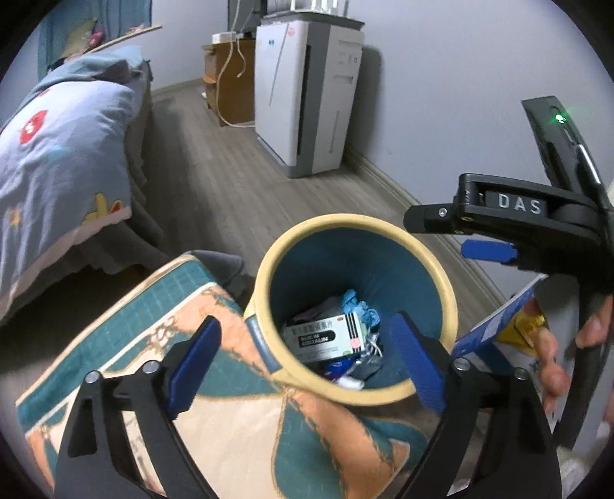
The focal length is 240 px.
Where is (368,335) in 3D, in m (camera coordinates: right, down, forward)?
(0.115, 0.155, 0.418)

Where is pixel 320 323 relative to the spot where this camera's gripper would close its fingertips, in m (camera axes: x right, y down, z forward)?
(0.022, 0.084, 0.260)

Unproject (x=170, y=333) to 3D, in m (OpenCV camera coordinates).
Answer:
(-0.164, 0.096, 0.239)

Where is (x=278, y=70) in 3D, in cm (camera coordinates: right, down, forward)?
(-9.5, -59.1, 59.0)

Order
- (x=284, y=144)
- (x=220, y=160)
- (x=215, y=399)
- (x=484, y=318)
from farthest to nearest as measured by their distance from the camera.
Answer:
1. (x=220, y=160)
2. (x=284, y=144)
3. (x=484, y=318)
4. (x=215, y=399)

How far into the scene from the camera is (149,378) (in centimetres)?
5.9

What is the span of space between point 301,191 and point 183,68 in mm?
2447

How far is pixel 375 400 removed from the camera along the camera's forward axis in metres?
0.190

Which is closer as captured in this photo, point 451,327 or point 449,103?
point 451,327

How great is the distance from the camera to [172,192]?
741mm

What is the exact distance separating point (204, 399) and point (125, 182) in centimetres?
32.8

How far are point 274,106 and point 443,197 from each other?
640 mm

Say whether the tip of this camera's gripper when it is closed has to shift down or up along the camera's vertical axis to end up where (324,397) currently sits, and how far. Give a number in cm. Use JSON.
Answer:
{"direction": "down", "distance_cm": 11.5}

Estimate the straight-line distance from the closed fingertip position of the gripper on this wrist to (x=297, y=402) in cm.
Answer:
14.3

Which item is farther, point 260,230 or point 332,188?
point 332,188

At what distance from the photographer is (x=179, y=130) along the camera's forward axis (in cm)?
108.2

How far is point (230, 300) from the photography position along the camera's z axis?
285mm

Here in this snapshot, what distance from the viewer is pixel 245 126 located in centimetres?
111.8

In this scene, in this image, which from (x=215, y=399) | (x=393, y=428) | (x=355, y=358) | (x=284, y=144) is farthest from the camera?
(x=284, y=144)

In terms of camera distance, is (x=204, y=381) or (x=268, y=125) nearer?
(x=204, y=381)

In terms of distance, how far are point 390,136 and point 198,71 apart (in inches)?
99.07

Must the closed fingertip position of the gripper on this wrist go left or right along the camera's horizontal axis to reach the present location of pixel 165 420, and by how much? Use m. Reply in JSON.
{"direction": "left", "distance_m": 0.039}

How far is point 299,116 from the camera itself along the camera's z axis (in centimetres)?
64.8

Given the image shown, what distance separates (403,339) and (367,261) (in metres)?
0.303

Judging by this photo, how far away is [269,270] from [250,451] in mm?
208

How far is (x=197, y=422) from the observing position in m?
0.183

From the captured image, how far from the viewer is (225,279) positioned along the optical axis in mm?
427
